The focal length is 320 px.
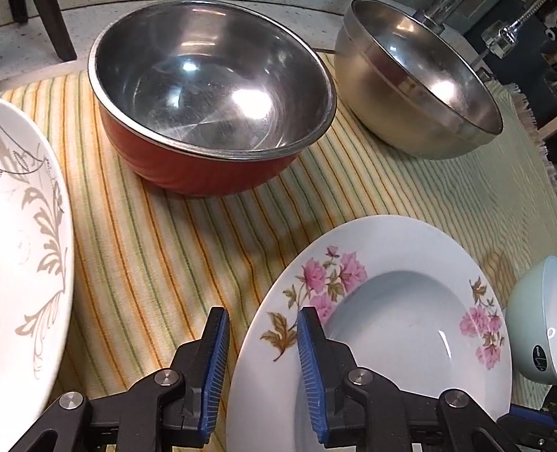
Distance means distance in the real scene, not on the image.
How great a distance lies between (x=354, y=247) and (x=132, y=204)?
0.108m

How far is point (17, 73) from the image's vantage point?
16.9 centimetres

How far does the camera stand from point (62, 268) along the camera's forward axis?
9.6cm

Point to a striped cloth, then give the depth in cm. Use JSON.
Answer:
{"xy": [177, 248], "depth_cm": 14.1}

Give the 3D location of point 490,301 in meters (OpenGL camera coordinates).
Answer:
(0.149, -0.051, -0.184)

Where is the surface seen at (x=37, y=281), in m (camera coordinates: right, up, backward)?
(-0.098, -0.022, -0.102)

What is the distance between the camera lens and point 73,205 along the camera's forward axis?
5.03 inches

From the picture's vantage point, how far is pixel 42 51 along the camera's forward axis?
0.185 meters

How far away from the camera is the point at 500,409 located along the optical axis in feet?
0.513

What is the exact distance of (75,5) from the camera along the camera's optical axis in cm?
21.0

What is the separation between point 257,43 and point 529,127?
0.558 metres

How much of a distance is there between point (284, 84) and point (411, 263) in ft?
0.393

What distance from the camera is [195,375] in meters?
0.078

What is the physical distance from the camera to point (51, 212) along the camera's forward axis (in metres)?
0.106

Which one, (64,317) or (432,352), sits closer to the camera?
(64,317)

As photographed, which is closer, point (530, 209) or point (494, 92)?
point (530, 209)

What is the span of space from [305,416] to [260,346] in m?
0.042

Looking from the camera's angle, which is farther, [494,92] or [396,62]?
[494,92]
